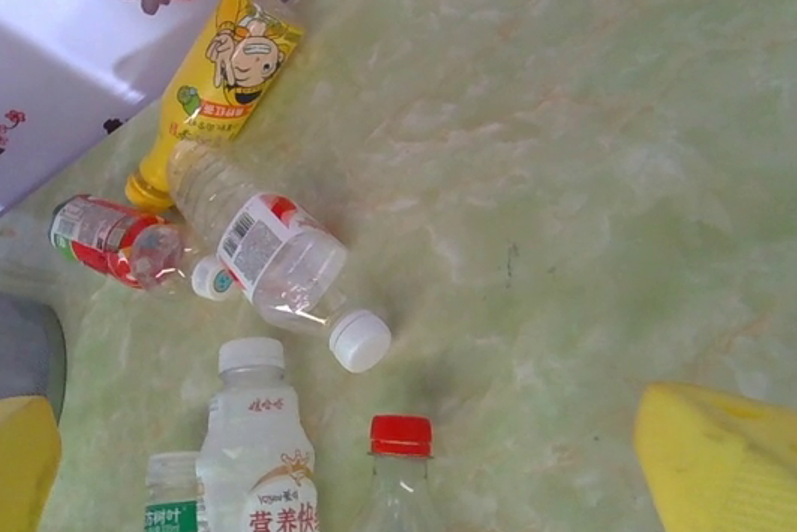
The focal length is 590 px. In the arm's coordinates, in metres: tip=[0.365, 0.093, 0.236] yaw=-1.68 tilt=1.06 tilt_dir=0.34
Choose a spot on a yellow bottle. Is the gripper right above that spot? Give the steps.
Yellow bottle: at (225, 69)
Spot straight below the gripper: (662, 452)
Offset right in the picture ≈ -0.218 m
Offset up in the picture ≈ 0.269 m
Picture right, in the arm's axes = (cos(yaw), sin(yaw)) = (cos(-1.68), sin(-1.68)) = (-0.109, -0.994)
Picture up, in the arm's axes = (-sin(yaw), cos(yaw)) = (0.994, -0.109)
Move = offset right × picture right + offset up × picture up = -0.218 × (-0.109, -0.994) + 0.269 × (0.994, -0.109) = (0.291, 0.187) m
Goal = tip + move = (0.365, 0.093) + (0.291, 0.187) = (0.656, 0.280) m
Distance to move = √(0.291² + 0.187²) = 0.346 m
Lined up (within 0.02 m)? 0.346 ≥ 0.02, so no
